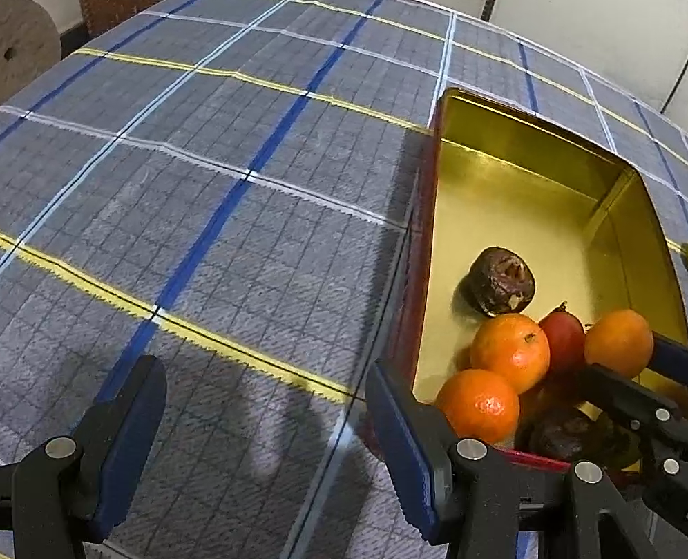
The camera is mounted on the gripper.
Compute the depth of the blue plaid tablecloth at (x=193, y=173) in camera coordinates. 24.7 centimetres
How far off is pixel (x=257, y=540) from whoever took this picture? 14.4 centimetres
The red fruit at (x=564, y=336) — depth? 19.6 centimetres
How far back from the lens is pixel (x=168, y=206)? 22.9 centimetres
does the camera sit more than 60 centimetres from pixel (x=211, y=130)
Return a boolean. False
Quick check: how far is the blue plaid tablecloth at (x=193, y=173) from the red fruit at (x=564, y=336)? 23.4 centimetres
